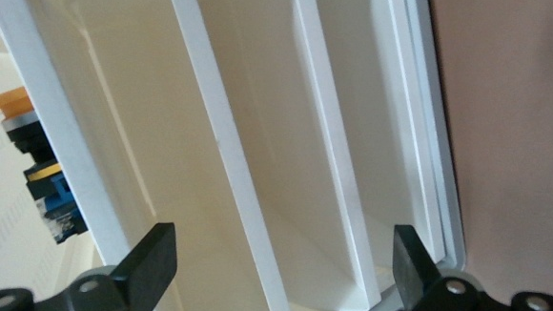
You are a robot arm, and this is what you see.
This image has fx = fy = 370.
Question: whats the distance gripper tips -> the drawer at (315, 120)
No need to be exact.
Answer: 4 inches away.

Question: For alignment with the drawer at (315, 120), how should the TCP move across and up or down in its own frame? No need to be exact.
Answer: Move the gripper 1 inch to the right and 2 inches up.

